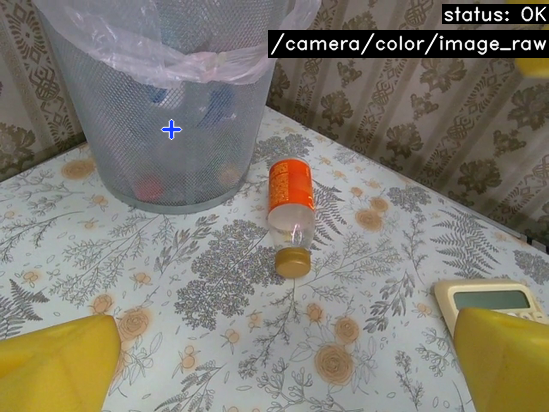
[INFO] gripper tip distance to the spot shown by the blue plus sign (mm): 278
